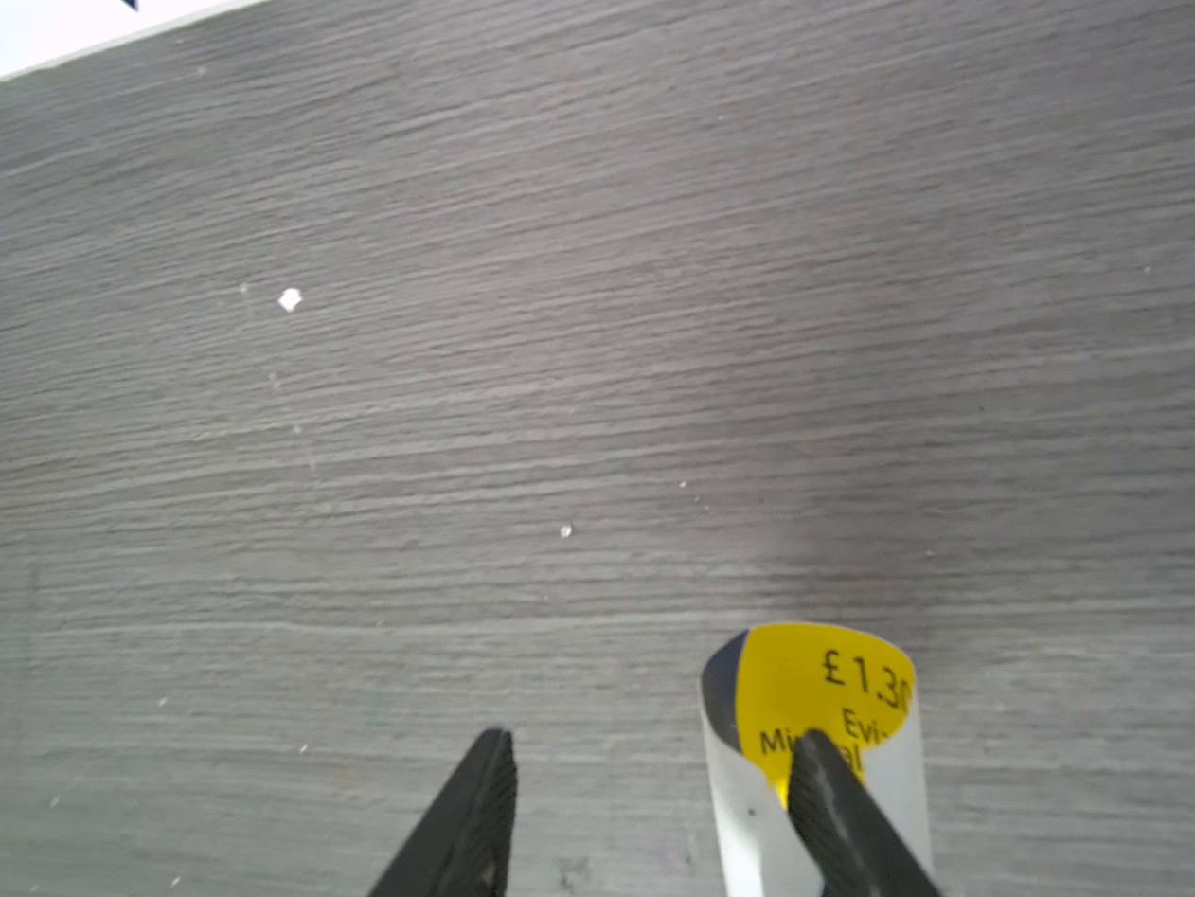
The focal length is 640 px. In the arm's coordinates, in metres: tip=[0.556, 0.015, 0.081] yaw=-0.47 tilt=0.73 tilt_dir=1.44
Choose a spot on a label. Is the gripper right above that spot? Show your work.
Label: pixel (821, 709)
Going straight down, the gripper lands at: (738, 680)
Error right in the image ≈ 0.022 m
Error up in the image ≈ 0.007 m (measured parallel to the ground, though from here the point appears below the landing spot)
Image right, in the arm's axes = (cos(yaw), sin(yaw)) = (cos(-0.47), sin(-0.47)) = (0.892, -0.453)
Image up, in the arm's axes = (-sin(yaw), cos(yaw)) = (0.453, 0.892)
Move = error right · image right + error up · image up = 0.022 · (0.892, -0.453) + 0.007 · (0.453, 0.892) = (0.023, -0.004) m
Goal = tip + move = (0.556, 0.015) + (0.023, -0.004) = (0.579, 0.011) m
Distance to move = √(0.023² + (-0.004)²) = 0.023 m
Lined up (within 0.02 m)? 0.023 ≥ 0.02, so no
